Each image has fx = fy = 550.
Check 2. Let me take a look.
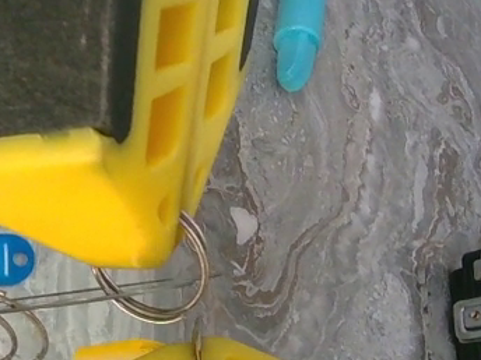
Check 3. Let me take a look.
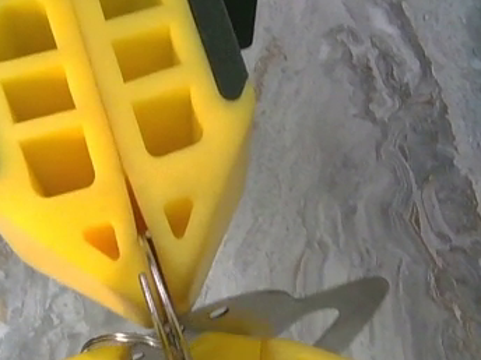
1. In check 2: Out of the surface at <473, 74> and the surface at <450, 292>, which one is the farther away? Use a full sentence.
When the surface at <473, 74> and the surface at <450, 292> are compared by camera distance, the farther is the surface at <473, 74>.
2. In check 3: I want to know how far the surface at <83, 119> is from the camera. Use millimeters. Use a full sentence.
Looking through the camera, the surface at <83, 119> is about 88 mm away.
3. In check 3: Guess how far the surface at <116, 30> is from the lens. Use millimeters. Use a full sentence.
The surface at <116, 30> sits 91 mm from the camera.
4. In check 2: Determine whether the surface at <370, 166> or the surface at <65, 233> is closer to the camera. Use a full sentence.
Looking at the surface at <370, 166> and the surface at <65, 233>, the camera sits closer to the surface at <65, 233>.
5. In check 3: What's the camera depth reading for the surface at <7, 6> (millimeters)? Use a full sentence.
The camera depth at the surface at <7, 6> is 90 mm.
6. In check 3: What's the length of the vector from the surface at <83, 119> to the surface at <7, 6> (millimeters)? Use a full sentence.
A string stretched from the surface at <83, 119> to the surface at <7, 6> would measure 25 mm.
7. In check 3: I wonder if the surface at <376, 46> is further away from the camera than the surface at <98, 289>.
yes
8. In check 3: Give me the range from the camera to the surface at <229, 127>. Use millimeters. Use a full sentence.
Along the camera's viewing axis, the surface at <229, 127> is 93 mm out.
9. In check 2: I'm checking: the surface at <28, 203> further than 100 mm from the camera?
no
